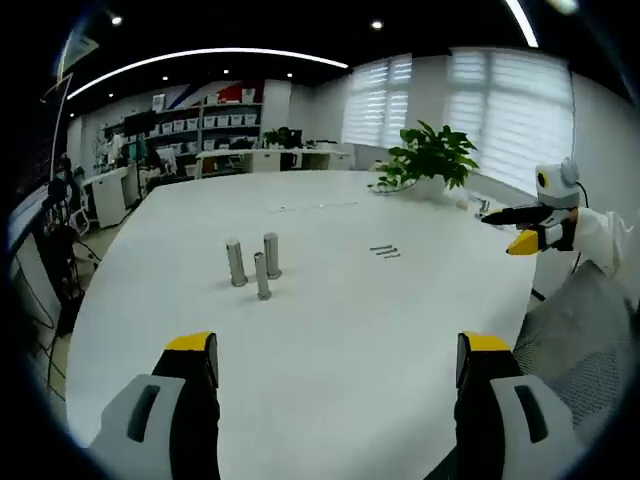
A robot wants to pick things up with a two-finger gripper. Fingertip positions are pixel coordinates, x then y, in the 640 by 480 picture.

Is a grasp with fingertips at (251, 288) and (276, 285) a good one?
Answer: No

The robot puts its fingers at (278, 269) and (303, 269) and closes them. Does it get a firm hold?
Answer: No

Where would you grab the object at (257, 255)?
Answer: [[249, 275], [273, 275]]

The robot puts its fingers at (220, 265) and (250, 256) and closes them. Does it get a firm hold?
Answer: Yes

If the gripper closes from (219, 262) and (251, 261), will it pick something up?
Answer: Yes

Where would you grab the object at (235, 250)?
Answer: [[222, 264], [249, 258]]

